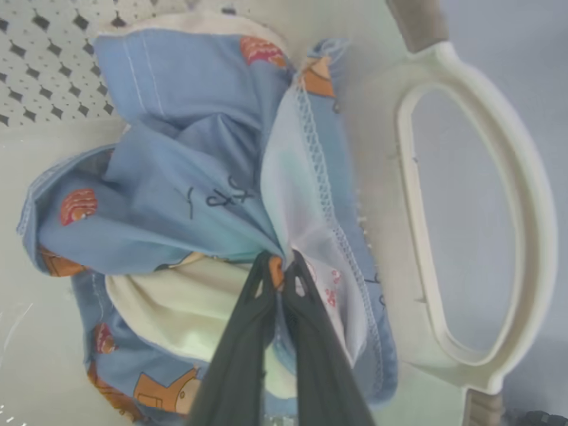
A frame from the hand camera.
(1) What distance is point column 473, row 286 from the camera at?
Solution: 31.5 centimeters.
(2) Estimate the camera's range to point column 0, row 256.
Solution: 17.8 centimeters.
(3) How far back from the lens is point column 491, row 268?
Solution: 32.2 centimeters.
